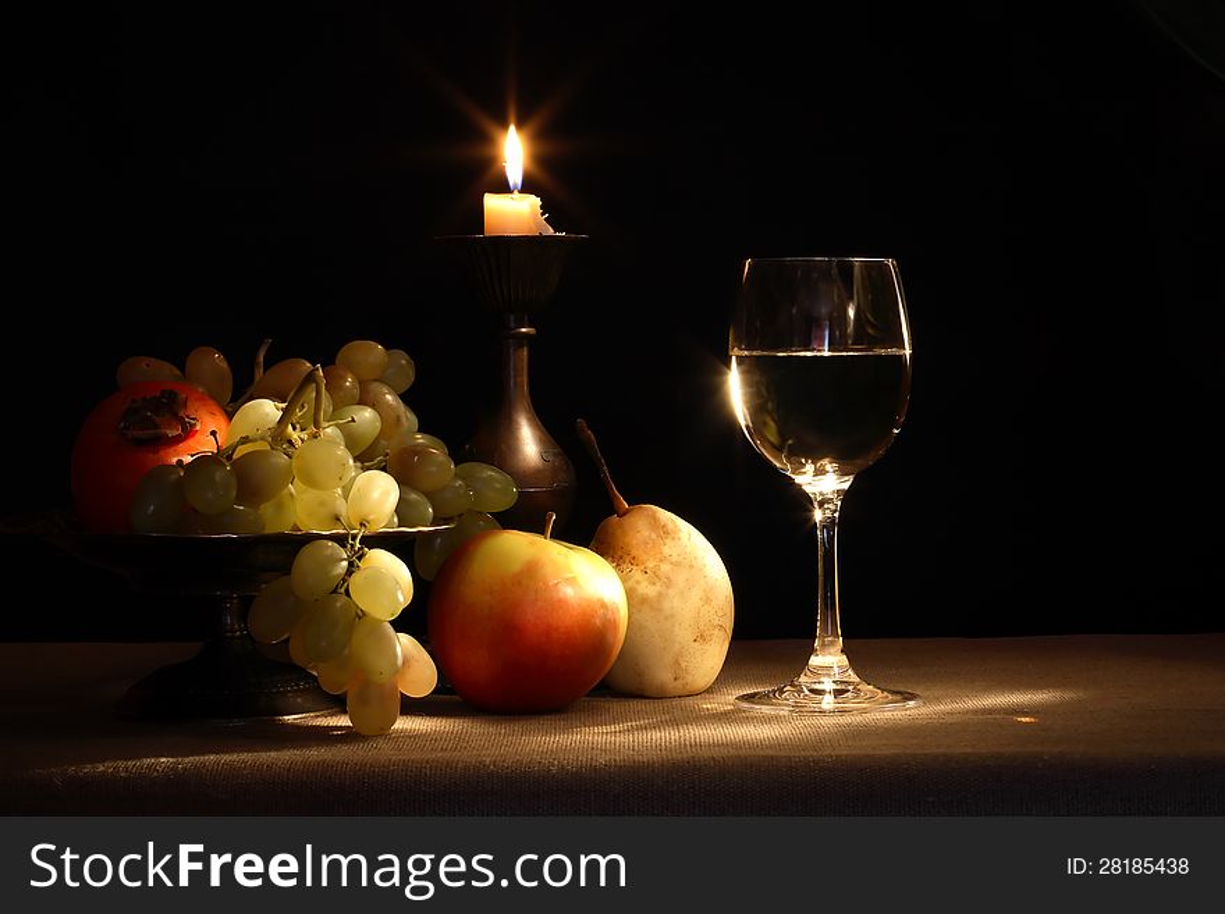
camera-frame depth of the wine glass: 114 cm.
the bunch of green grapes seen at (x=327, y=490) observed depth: 112 cm.
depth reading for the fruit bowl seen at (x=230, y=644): 116 cm.
